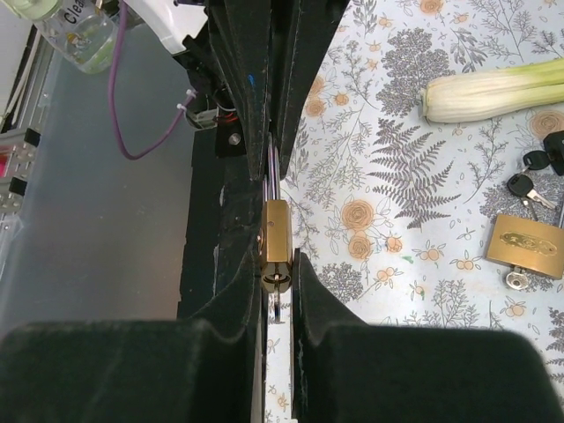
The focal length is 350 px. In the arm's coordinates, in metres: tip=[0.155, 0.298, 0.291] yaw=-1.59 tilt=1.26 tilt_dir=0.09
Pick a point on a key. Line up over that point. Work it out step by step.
Key: at (520, 185)
Going straight down, the gripper lands at: (279, 259)
Gap right in the picture ≈ 0.185 m
Gap up in the picture ≈ 0.128 m
Picture right, in the arm's axes = (cos(yaw), sin(yaw)) = (cos(-1.59), sin(-1.59)) = (-0.019, -1.000)
Picture up, in the arm's axes = (-sin(yaw), cos(yaw)) = (1.000, -0.019)
Move = gap right * picture right + gap up * picture up = 0.185 * (-0.019, -1.000) + 0.128 * (1.000, -0.019) = (0.124, -0.187) m
New position = tip + move = (0.155, 0.298) + (0.124, -0.187) = (0.279, 0.111) m
Length of the move = sqrt(0.124^2 + (-0.187)^2) = 0.224 m
Already lined up (within 0.02 m)? 0.224 >= 0.02, so no
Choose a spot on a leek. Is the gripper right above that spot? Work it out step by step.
Leek: at (478, 96)
Going straight down, the gripper lands at: (279, 259)
Gap right in the picture ≈ 0.158 m
Gap up in the picture ≈ 0.229 m
Picture right, in the arm's axes = (cos(yaw), sin(yaw)) = (cos(-1.59), sin(-1.59)) = (-0.019, -1.000)
Picture up, in the arm's axes = (-sin(yaw), cos(yaw)) = (1.000, -0.019)
Move = gap right * picture right + gap up * picture up = 0.158 * (-0.019, -1.000) + 0.229 * (1.000, -0.019) = (0.226, -0.162) m
New position = tip + move = (0.155, 0.298) + (0.226, -0.162) = (0.381, 0.136) m
Length of the move = sqrt(0.226^2 + (-0.162)^2) = 0.278 m
Lined up (within 0.02 m)? 0.278 >= 0.02, so no
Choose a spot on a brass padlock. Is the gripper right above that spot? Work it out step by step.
Brass padlock: at (523, 242)
Going straight down, the gripper lands at: (279, 259)
Gap right in the picture ≈ 0.174 m
Gap up in the picture ≈ 0.064 m
Picture right, in the arm's axes = (cos(yaw), sin(yaw)) = (cos(-1.59), sin(-1.59)) = (-0.019, -1.000)
Picture up, in the arm's axes = (-sin(yaw), cos(yaw)) = (1.000, -0.019)
Move = gap right * picture right + gap up * picture up = 0.174 * (-0.019, -1.000) + 0.064 * (1.000, -0.019) = (0.061, -0.175) m
New position = tip + move = (0.155, 0.298) + (0.061, -0.175) = (0.216, 0.123) m
Length of the move = sqrt(0.061^2 + (-0.175)^2) = 0.185 m
Lined up (within 0.02 m)? 0.185 >= 0.02, so no
